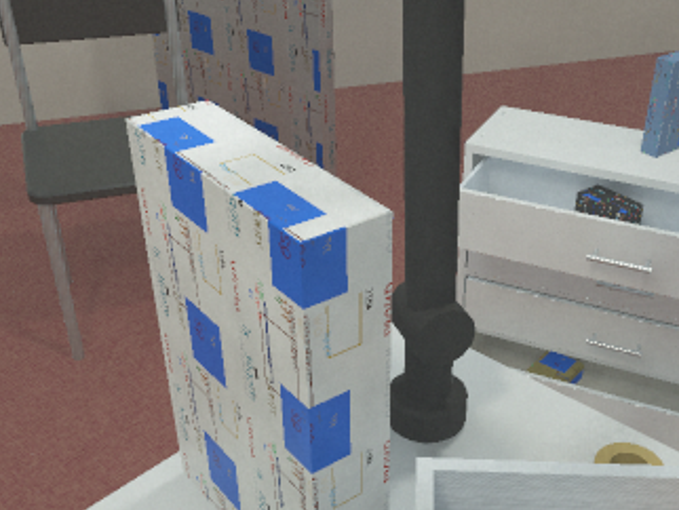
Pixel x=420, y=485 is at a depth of 55.1cm.
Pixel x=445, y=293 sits 69.8cm from the camera.
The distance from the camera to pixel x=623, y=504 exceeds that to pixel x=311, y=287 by 10.3cm.
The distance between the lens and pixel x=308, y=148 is 261.0cm.
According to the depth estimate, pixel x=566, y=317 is 176.4cm from the camera.
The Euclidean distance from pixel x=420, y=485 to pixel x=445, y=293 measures 18.9cm.
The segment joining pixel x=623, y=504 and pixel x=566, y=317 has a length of 123.0cm.
